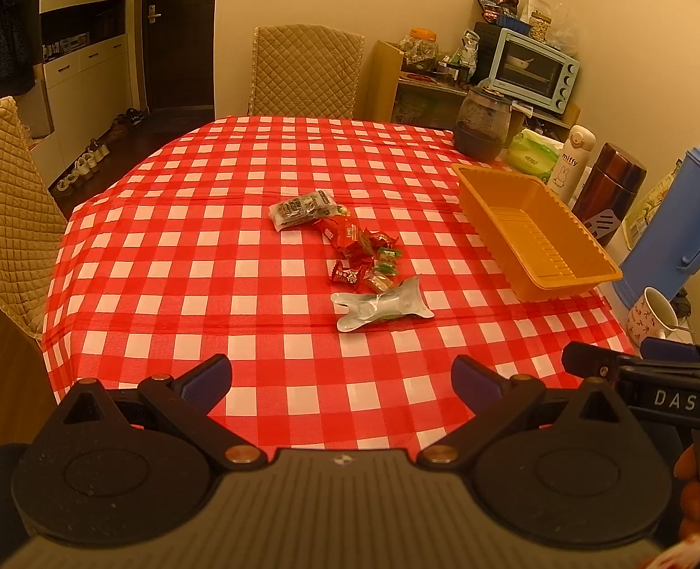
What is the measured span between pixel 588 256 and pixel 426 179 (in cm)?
32.5

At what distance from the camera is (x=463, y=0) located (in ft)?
3.505

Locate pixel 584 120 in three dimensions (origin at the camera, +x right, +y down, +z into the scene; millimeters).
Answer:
(1068, -728, 1118)

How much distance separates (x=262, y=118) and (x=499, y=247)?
23.79 inches

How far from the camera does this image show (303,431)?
0.267 meters

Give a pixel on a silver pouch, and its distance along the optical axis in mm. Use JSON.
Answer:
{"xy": [381, 305], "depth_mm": 346}

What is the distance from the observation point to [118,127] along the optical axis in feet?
6.796

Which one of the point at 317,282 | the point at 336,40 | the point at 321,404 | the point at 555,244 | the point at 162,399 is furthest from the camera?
the point at 336,40

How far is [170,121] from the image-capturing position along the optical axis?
7.884 feet

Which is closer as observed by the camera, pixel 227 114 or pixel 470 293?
pixel 470 293

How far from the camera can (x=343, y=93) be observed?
1204 mm

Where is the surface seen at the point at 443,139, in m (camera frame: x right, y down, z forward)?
(0.234, -0.357, 0.764)

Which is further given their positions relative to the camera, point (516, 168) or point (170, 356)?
point (516, 168)

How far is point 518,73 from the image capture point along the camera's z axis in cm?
110.8

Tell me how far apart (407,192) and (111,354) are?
49.4cm

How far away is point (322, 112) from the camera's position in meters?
1.241

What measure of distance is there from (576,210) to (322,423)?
0.656 meters

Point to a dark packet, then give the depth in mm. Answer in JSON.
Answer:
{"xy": [301, 209], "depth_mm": 433}

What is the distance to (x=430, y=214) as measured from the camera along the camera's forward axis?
0.515 metres

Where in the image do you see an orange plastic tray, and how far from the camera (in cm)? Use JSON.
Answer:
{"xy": [572, 243], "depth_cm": 47.9}
